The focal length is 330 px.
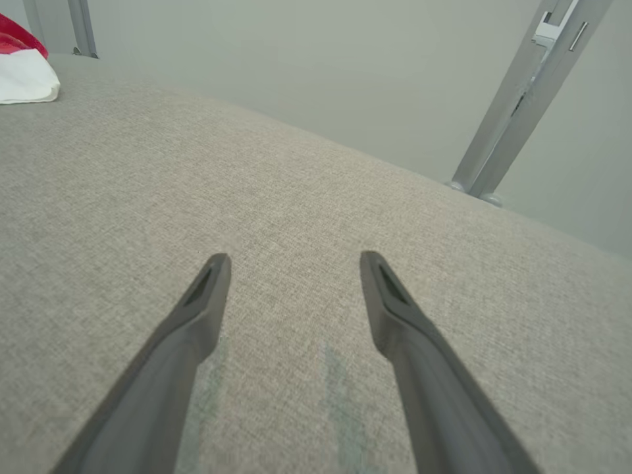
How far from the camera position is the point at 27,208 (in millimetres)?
161

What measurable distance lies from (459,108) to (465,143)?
5.7 cm

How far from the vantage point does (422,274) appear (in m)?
0.18

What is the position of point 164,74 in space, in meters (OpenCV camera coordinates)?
(-0.365, -0.394, 0.748)

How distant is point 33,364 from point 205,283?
78 millimetres

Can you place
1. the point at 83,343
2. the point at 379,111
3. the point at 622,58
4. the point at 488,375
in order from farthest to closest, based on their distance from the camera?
the point at 379,111, the point at 622,58, the point at 488,375, the point at 83,343

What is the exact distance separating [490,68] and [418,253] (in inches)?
17.03

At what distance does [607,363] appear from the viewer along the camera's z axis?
0.543 feet

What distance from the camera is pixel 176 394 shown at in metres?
0.07

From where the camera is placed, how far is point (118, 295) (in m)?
0.13

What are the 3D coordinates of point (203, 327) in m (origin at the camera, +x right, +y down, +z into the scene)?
(-0.029, 0.024, 0.082)

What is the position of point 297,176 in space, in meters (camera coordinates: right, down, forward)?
(-0.013, -0.044, 0.240)

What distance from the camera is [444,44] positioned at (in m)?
0.50

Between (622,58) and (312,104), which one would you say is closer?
(622,58)

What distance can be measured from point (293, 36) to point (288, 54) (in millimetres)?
32

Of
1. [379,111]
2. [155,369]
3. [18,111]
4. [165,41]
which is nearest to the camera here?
[155,369]

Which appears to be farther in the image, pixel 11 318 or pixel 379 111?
pixel 379 111

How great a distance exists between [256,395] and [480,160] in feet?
1.84

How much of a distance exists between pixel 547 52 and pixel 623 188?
0.23 m

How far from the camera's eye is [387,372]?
13.4 cm

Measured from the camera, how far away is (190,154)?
0.23 metres

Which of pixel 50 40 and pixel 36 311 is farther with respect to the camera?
pixel 50 40

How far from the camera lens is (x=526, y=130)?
20.28 inches
